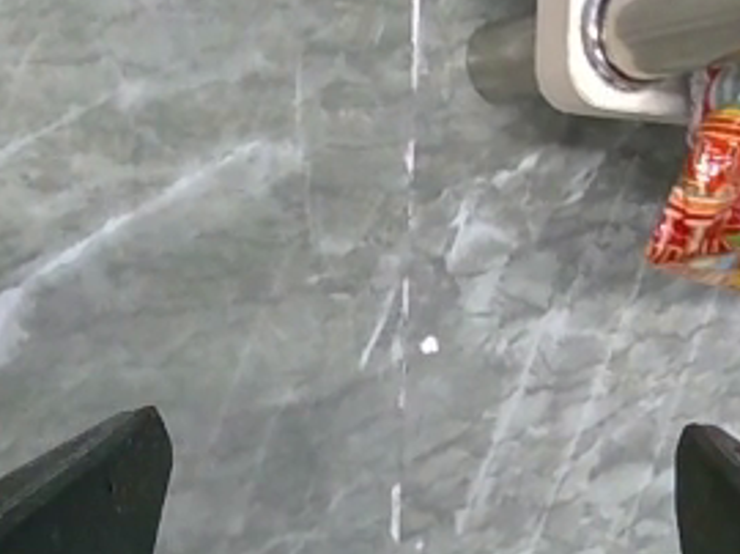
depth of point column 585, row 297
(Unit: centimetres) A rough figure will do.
About 35 centimetres
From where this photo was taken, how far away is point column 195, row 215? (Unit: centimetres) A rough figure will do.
About 29 centimetres
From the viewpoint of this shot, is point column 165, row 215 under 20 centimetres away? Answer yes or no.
No
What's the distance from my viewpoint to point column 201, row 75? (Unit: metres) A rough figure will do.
About 0.29 metres
